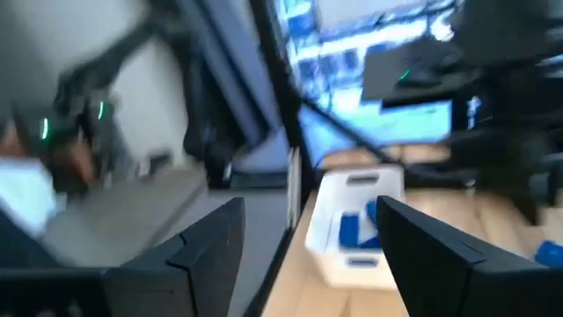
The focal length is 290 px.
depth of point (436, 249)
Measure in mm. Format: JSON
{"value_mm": 69}
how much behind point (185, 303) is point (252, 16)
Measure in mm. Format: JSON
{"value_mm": 407}
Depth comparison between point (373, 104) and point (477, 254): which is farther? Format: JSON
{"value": "point (373, 104)"}
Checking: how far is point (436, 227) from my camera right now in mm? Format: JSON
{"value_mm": 77}
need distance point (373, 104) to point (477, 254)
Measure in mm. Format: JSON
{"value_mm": 860}
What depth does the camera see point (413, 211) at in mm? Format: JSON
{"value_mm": 90}
